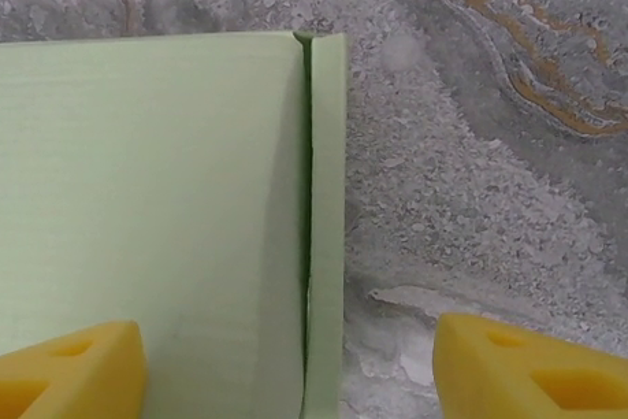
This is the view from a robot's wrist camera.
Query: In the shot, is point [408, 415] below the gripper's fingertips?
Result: yes
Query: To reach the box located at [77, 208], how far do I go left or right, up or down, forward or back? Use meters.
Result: left 0.048 m; up 0.006 m; forward 0.035 m
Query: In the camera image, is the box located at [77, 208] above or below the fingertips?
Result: above
